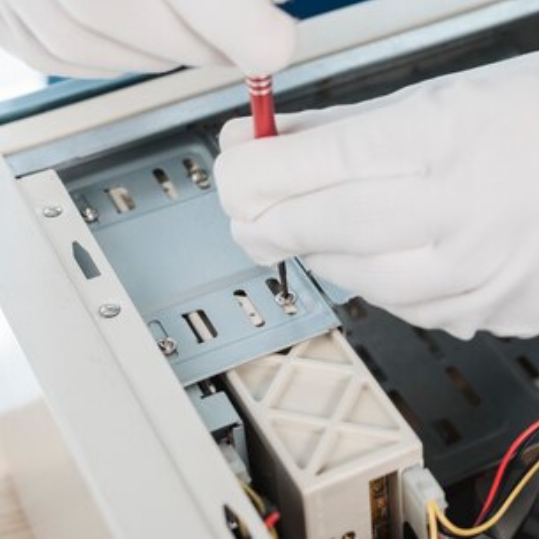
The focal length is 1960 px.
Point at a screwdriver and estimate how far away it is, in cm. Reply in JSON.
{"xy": [260, 133], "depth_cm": 60.1}
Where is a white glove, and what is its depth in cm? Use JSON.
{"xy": [513, 181], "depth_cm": 59.0}
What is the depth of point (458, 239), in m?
0.589
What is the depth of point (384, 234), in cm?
58.7
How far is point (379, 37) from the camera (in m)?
0.752
